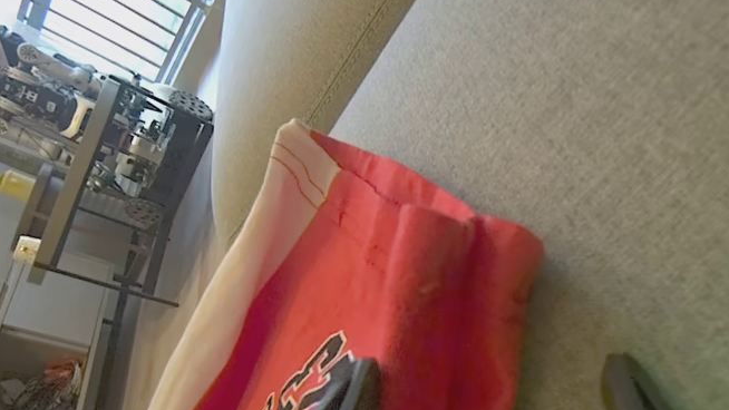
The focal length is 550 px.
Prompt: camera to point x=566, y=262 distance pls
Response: Approx. 11.7 cm

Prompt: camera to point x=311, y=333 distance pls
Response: Approx. 16.1 cm

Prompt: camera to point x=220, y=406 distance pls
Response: Approx. 18.5 cm

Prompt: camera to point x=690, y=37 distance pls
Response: Approx. 11.3 cm

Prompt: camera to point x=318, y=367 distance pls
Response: Approx. 14.9 cm

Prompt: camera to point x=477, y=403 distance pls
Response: Approx. 10.9 cm

